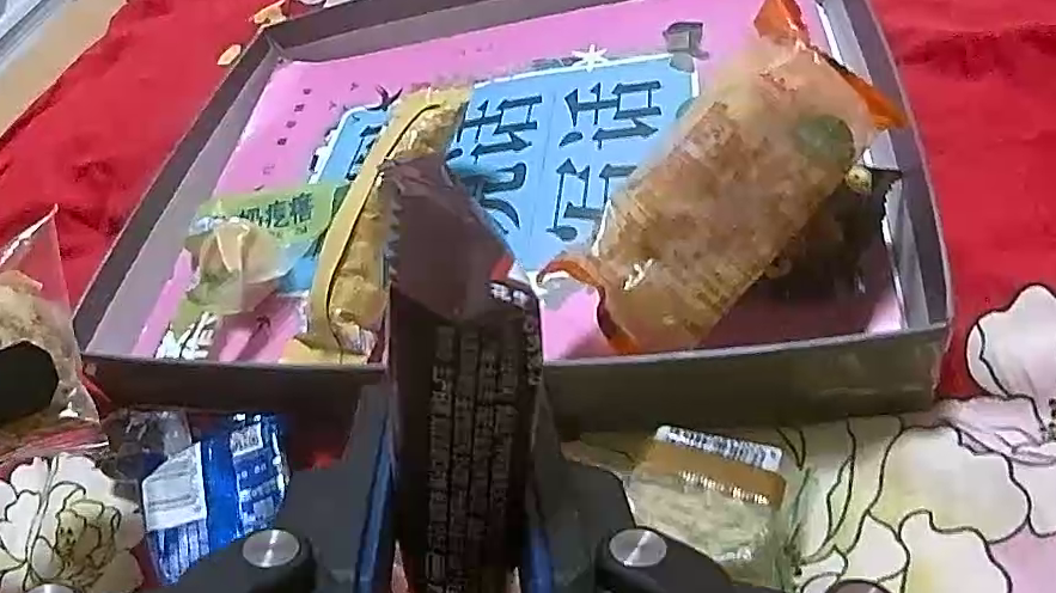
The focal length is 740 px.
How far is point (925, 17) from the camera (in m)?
0.244
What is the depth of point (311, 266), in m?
0.284
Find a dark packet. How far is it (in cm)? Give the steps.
Pixel: (462, 332)
Opposite edges: (395, 426), (533, 424)
Size in the image = √((533 - 395)² + (426 - 424)²) = 138 px
Physical size ≈ 1.7 cm
Depth = focal length · physical size / size in the image = 740 · 1.7 / 138 = 9.1 cm
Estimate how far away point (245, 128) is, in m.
0.376
